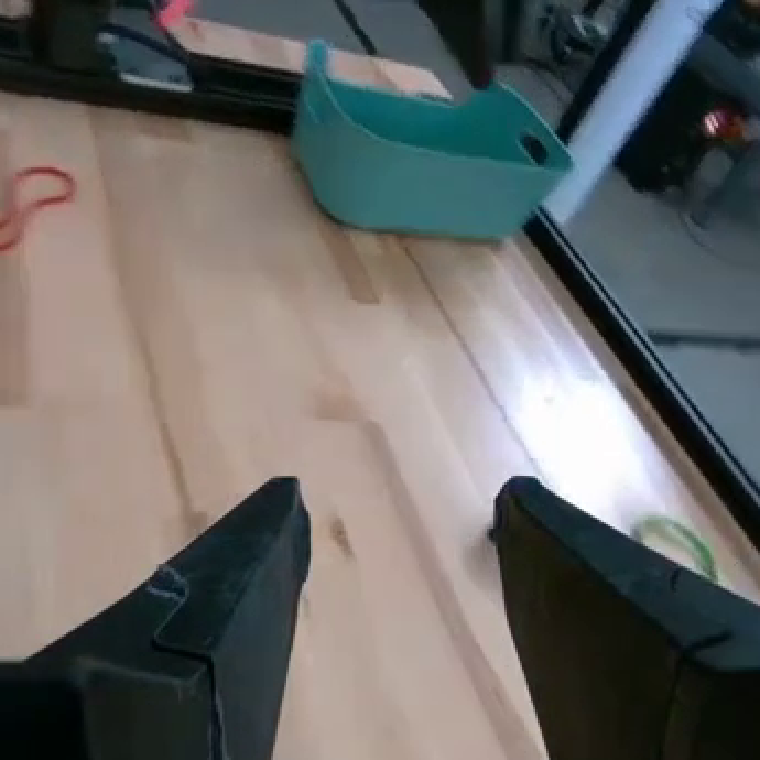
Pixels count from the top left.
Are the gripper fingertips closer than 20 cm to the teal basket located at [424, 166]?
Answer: No
